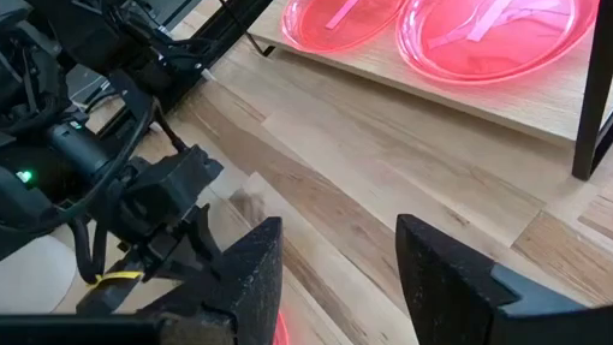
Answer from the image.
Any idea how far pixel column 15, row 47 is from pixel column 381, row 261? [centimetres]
33.2 cm
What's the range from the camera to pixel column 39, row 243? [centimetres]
46.4 cm
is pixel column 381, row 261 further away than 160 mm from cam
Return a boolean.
true
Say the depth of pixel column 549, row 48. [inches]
11.6 in
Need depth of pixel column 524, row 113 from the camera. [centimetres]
28.4 cm
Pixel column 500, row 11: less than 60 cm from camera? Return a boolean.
true
